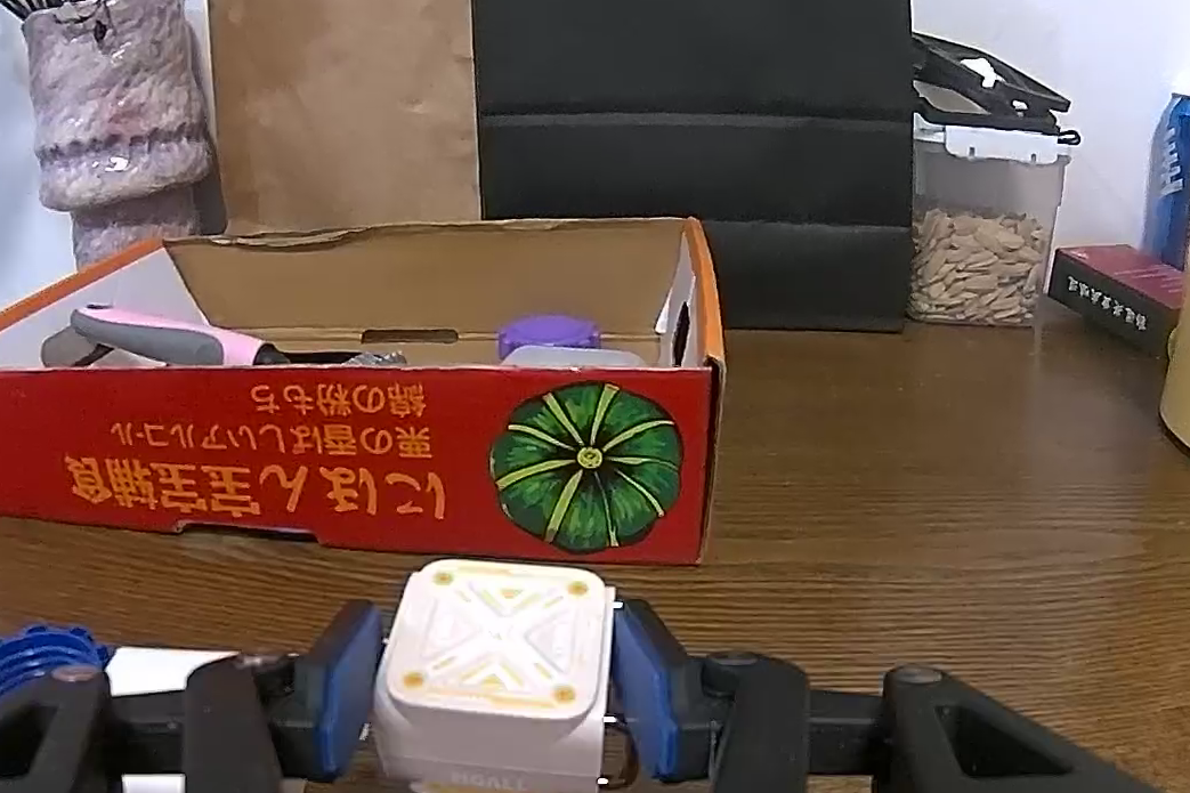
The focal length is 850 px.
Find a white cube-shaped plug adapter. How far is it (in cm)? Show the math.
Location: (492, 684)
Edges: (376, 675), (606, 691)
Apparent size = √((606 − 376)² + (691 − 675)²) = 231 px
True size ≈ 3.4 cm
Depth = focal length × true size ÷ apparent size = 850 × 3.4 ÷ 231 = 12.5 cm
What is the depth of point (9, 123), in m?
0.645
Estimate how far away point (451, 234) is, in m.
0.465
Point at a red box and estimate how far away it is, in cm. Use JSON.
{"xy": [453, 452], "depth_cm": 26.4}
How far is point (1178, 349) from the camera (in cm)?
31.9
